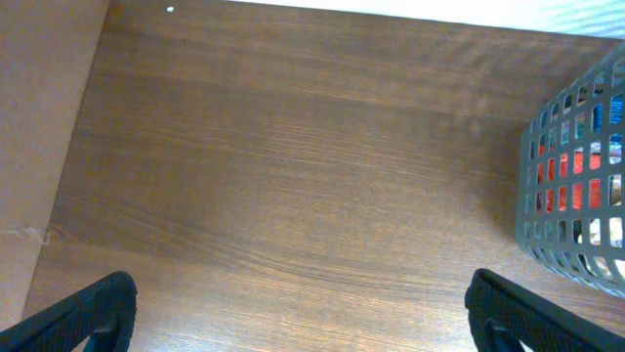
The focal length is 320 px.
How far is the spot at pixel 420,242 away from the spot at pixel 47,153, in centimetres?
Around 55.6 cm.
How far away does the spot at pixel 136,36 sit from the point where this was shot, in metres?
Somewhere near 0.525 m.
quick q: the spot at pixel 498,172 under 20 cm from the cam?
no
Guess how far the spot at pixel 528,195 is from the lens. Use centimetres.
I'd estimate 40.9 cm.
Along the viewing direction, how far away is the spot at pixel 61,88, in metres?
Estimated at 0.470 m.
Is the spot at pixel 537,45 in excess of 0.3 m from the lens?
yes
